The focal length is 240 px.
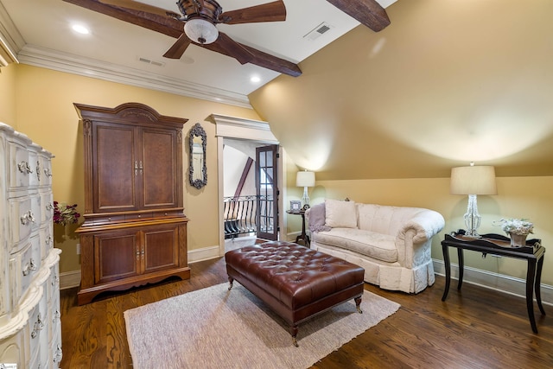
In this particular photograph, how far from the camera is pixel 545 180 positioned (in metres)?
2.55

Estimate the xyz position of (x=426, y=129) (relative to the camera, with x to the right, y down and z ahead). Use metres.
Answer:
(1.87, -0.69, 2.97)

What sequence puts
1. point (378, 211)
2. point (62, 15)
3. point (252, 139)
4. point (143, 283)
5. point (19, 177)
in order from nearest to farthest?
point (19, 177) → point (62, 15) → point (143, 283) → point (378, 211) → point (252, 139)

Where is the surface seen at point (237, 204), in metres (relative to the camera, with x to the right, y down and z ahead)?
(-1.21, 0.61, 7.35)

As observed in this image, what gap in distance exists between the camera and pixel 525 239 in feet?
7.30

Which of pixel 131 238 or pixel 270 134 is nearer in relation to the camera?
pixel 131 238

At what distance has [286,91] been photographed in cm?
386

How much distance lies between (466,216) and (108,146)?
4285 mm

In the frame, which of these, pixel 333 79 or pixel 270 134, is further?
pixel 270 134

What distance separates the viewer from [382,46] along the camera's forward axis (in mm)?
2543

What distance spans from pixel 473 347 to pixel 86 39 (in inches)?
187

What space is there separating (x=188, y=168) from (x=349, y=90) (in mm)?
2722

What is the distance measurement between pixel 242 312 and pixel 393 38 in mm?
3174

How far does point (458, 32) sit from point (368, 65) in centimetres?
87

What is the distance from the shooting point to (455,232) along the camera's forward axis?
117 inches

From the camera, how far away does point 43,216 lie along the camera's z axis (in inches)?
56.4

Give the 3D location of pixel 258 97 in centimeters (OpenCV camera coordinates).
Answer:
(-32, -160, 436)

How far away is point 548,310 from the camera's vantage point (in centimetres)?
235

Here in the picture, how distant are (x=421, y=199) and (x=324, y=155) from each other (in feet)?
5.78

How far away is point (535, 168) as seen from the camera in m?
2.57

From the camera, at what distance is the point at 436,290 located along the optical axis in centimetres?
285

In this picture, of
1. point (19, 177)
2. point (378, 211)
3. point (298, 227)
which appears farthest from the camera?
point (298, 227)

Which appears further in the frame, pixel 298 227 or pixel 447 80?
pixel 298 227
